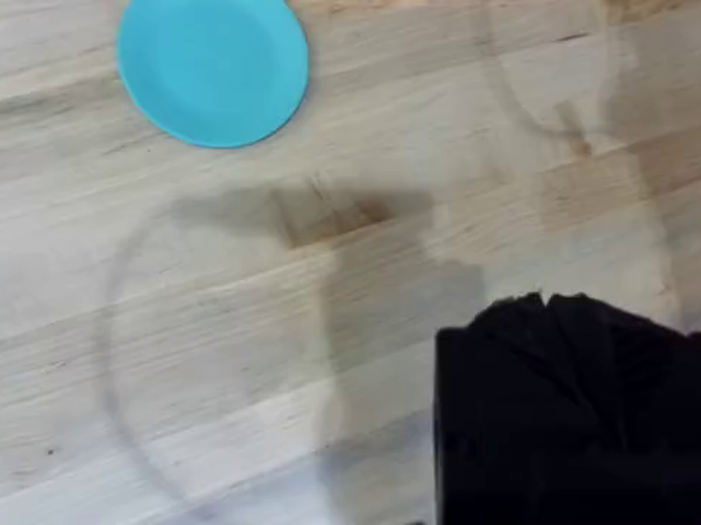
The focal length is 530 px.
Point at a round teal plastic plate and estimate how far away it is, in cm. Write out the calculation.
Location: (212, 69)
Edge pixels: (119, 74), (307, 74)
Size in the image = 307 − 119 = 188 px
Physical size ≈ 11.4 cm
Distance from the camera = focal length × physical size ÷ size in the image = 530 × 11.4 ÷ 188 = 32.1 cm
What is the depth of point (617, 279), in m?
0.417
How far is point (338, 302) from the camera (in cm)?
36.8
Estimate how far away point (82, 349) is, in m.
0.333
